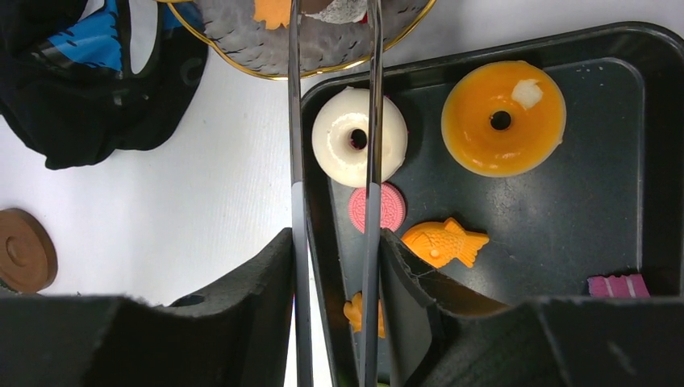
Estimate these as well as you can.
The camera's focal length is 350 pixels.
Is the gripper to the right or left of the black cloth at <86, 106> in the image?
right
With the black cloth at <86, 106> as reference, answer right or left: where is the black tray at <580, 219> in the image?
right
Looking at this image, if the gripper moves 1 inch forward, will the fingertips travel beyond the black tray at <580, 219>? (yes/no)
no
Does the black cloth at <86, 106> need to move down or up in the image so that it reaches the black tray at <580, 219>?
down
